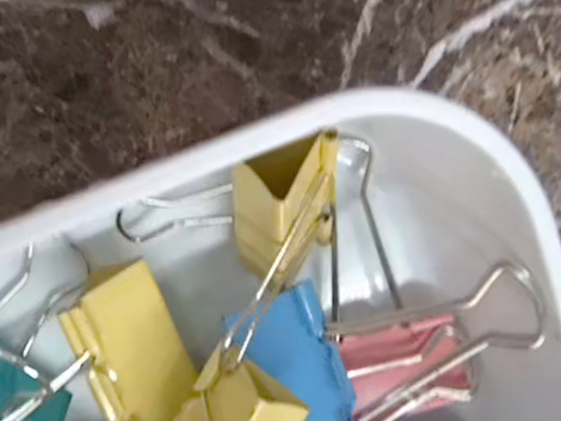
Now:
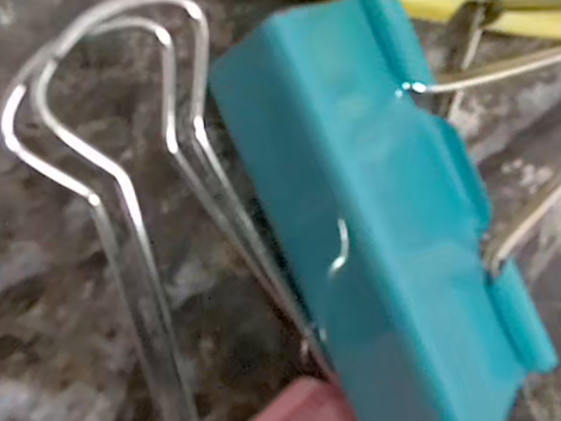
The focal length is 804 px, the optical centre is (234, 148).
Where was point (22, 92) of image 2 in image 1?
out of view
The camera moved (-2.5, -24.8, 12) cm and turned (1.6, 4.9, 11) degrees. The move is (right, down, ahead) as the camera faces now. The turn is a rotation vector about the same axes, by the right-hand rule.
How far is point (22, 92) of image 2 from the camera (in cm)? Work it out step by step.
In image 1: out of view, so can't triangulate
Depth: about 9.7 cm
